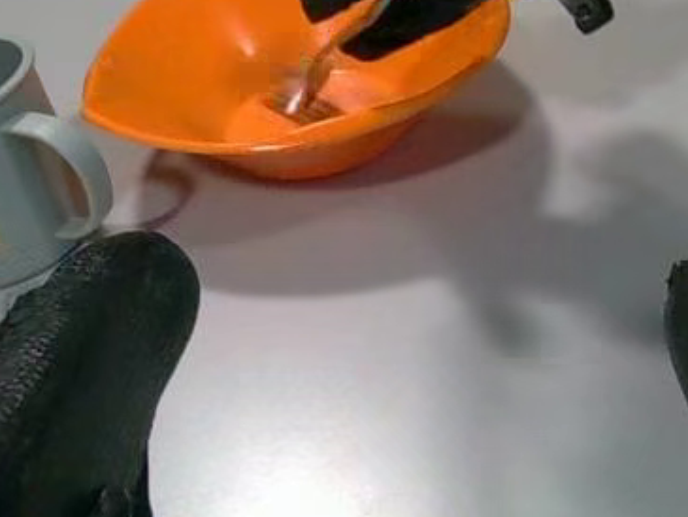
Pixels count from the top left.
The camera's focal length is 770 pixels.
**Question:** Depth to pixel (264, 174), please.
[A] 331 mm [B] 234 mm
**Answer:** [A]

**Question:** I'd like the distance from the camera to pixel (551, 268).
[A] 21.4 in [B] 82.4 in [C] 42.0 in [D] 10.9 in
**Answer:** [D]

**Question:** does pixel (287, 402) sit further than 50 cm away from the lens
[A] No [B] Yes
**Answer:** [A]

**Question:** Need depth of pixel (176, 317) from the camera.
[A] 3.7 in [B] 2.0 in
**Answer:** [A]

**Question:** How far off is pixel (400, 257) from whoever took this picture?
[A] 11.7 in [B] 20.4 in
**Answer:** [A]

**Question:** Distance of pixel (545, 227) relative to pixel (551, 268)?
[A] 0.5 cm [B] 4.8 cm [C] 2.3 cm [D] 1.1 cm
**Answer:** [C]

